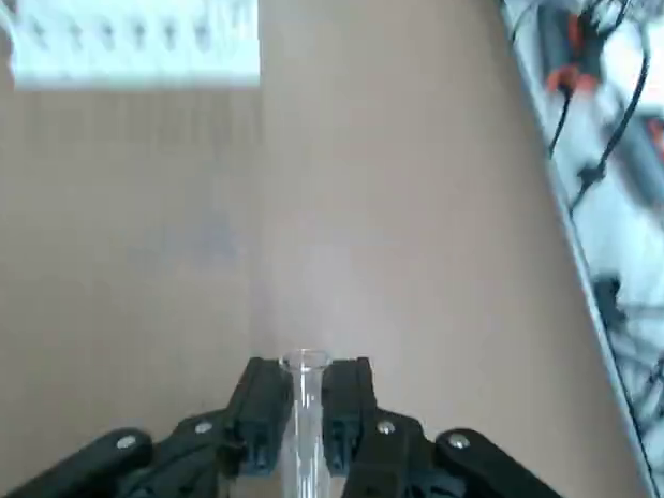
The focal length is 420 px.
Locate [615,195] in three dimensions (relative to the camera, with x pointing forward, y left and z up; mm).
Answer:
(363, -252, 47)

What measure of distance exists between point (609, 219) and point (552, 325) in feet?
0.361

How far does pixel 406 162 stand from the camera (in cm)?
37.7

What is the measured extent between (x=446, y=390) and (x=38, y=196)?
1.205 feet

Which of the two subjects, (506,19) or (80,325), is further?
(506,19)

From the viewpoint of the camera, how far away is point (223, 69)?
39.0 centimetres

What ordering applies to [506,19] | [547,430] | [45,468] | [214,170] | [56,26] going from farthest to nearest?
[506,19], [56,26], [214,170], [547,430], [45,468]

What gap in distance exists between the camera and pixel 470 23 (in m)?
0.433

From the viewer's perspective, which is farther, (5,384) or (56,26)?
(56,26)

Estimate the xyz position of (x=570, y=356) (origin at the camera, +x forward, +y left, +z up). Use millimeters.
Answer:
(331, -193, -87)

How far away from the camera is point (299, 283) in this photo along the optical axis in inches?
13.24

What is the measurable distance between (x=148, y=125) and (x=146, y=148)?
0.080ft

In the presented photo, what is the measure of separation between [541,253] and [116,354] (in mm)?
355

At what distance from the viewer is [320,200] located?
360 millimetres

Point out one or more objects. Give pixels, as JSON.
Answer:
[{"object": "clear glass test tube", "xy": [307, 413]}]

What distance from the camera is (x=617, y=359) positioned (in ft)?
1.083

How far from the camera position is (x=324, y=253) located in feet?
1.133

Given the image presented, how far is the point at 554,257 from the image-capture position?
0.357 metres
